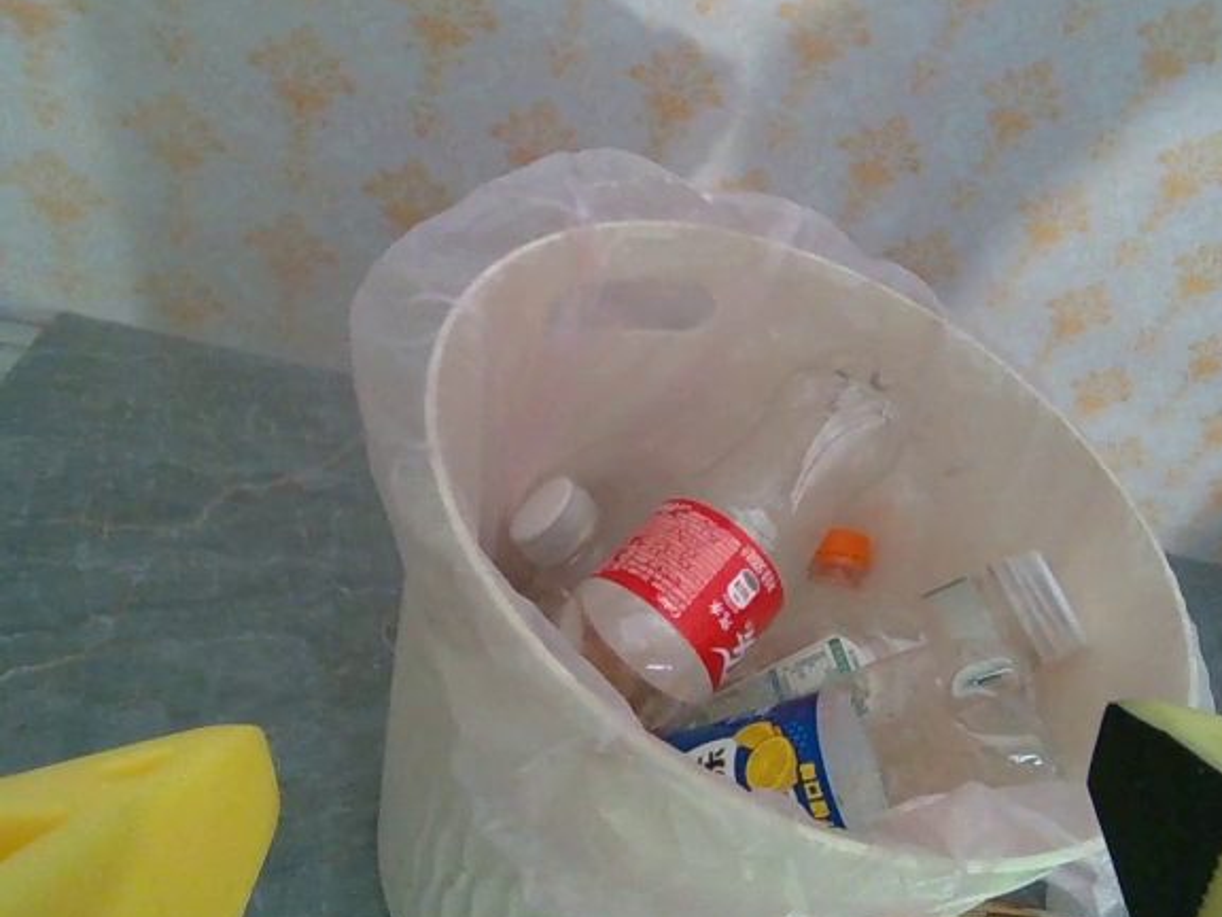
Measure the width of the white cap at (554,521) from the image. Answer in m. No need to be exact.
I'd estimate 0.04 m.
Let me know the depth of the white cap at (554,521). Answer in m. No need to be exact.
About 0.38 m.
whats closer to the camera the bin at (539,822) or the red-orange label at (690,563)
the bin
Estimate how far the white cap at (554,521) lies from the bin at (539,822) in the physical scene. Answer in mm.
I get 196 mm.
